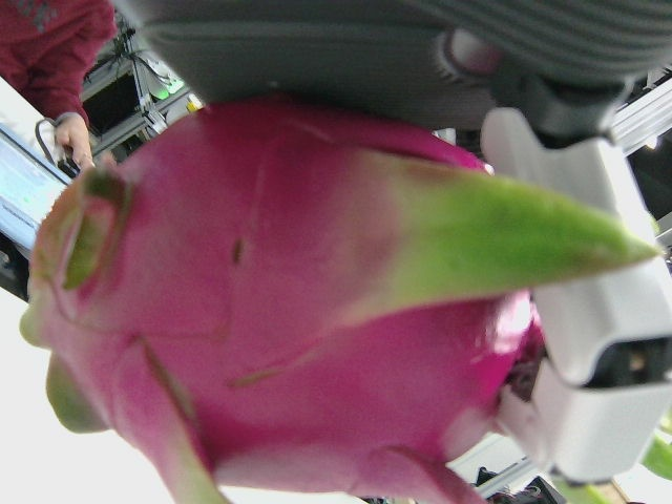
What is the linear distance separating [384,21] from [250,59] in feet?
0.076

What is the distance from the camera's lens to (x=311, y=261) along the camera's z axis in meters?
0.078

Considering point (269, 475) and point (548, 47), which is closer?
point (548, 47)

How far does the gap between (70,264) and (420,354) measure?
0.065 m

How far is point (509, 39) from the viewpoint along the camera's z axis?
0.065 meters

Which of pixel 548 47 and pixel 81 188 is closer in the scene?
pixel 548 47

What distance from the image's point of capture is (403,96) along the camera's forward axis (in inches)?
3.52

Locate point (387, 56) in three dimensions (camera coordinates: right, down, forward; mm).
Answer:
(8, -31, 78)

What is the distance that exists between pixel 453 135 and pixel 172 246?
65 millimetres

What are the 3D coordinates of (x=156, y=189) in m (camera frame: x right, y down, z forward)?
(-0.032, -0.011, 0.086)

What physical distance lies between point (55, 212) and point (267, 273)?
0.046 metres

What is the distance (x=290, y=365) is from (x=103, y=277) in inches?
1.51

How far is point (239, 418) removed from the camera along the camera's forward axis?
0.083 m

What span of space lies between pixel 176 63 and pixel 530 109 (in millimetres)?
58

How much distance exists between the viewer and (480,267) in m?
0.072

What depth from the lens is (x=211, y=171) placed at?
0.082 metres

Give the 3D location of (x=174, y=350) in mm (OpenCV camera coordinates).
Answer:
(-28, 17, 83)

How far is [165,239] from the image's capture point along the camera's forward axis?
0.083 metres

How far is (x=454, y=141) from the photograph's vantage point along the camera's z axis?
0.109 m

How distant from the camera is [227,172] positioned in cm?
8.1
